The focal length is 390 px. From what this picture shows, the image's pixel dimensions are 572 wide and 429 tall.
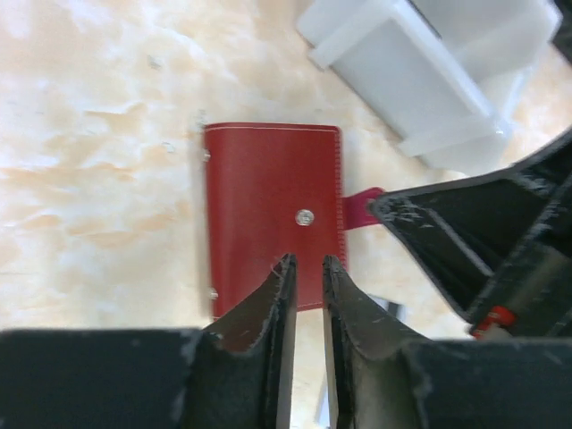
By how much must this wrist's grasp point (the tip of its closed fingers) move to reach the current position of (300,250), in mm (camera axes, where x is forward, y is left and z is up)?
(68, 1, -1)

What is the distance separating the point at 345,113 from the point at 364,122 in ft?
0.06

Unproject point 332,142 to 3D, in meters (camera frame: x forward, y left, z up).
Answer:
(0.223, -0.027, 0.042)

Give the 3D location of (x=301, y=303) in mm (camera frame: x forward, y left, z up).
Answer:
(220, -9, -51)

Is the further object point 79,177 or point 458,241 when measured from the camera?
point 79,177

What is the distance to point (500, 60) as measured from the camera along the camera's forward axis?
11.78 inches

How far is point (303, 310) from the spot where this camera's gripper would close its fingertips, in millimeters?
97

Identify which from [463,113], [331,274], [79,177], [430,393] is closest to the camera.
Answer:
[430,393]

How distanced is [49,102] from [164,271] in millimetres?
99

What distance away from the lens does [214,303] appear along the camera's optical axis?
0.21 m

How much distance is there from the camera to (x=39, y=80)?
0.19 meters

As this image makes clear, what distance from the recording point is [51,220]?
187 millimetres

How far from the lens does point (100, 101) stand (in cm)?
20.1

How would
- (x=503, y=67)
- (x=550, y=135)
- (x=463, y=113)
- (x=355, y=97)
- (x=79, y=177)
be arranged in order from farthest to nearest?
(x=550, y=135), (x=503, y=67), (x=355, y=97), (x=463, y=113), (x=79, y=177)

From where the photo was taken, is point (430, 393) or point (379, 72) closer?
point (430, 393)

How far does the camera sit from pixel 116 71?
0.20 m

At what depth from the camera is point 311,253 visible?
0.722 feet

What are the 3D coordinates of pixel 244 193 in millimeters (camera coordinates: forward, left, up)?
(206, 22, 11)

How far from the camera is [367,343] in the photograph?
0.07 m

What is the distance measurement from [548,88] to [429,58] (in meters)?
0.27

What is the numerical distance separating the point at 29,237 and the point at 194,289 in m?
0.08

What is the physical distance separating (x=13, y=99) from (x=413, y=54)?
0.20 meters

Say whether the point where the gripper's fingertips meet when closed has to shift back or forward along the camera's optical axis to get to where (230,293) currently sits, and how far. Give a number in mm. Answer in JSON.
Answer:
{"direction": "forward", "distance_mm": 58}

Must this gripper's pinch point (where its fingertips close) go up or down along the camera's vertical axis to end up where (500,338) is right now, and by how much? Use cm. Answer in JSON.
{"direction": "down", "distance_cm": 2.7}

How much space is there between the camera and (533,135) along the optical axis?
0.36m

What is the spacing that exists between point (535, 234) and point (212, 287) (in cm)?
15.4

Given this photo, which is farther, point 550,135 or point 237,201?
point 550,135
